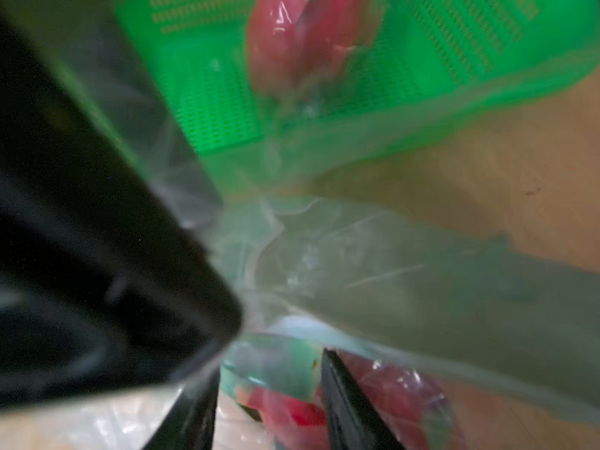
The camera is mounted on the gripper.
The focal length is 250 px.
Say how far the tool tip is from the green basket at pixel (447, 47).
About 12.5in
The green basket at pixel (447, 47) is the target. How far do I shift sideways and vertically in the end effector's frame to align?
7.0in right, 4.8in up
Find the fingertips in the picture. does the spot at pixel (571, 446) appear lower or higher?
Lower
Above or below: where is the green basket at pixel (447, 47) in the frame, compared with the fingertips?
Above
